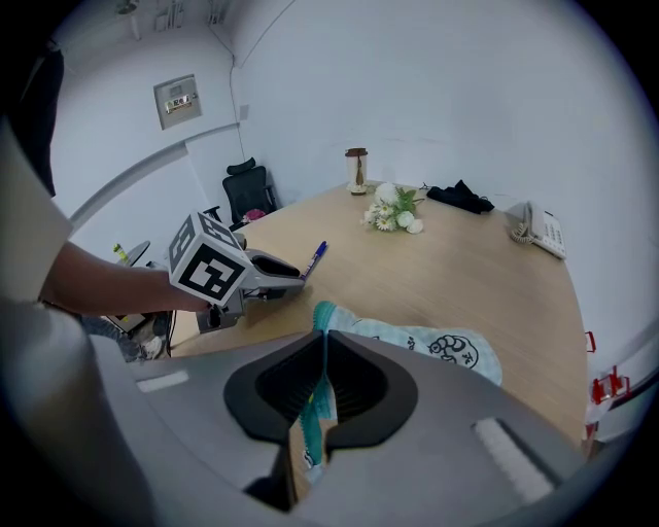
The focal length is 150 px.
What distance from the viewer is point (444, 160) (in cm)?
48.8

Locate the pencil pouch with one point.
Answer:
[431, 346]

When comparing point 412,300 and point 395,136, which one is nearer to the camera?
point 412,300

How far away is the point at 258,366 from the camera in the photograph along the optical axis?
6.1cm

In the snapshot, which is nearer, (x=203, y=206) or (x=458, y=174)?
(x=458, y=174)

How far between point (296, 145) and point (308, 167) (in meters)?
0.220

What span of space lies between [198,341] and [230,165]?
2.206 meters

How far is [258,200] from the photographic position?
1.628 meters

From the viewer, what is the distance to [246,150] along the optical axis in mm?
1603

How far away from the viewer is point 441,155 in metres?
0.488

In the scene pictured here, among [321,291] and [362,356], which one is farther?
[321,291]

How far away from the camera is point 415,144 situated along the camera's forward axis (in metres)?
0.537

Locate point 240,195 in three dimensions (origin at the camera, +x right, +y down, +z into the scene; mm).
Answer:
(-1031, -764, 1591)

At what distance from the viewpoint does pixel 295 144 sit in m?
1.080

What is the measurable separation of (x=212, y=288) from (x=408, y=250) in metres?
0.357

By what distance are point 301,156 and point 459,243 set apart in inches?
49.14

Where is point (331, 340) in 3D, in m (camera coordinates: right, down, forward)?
(0.001, 0.054, 0.098)

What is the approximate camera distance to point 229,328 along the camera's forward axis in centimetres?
23.4
